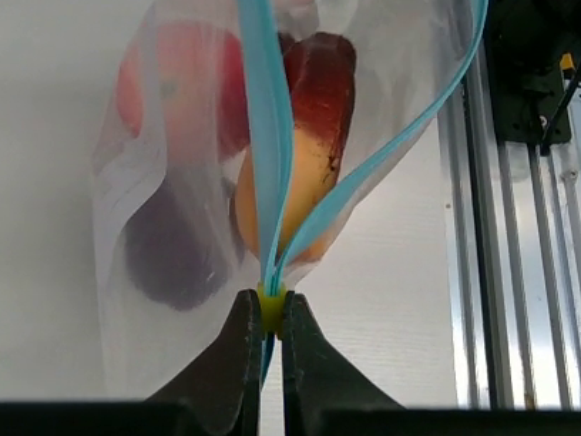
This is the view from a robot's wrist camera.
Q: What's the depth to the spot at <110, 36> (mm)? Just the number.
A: 462
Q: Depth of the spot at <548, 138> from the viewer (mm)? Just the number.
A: 473
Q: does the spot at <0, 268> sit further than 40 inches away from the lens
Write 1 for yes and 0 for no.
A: 0
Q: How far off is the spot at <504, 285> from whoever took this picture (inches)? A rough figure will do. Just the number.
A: 17
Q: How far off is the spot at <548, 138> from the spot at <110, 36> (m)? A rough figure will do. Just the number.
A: 0.38
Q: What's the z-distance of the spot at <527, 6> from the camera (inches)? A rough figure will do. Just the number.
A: 19
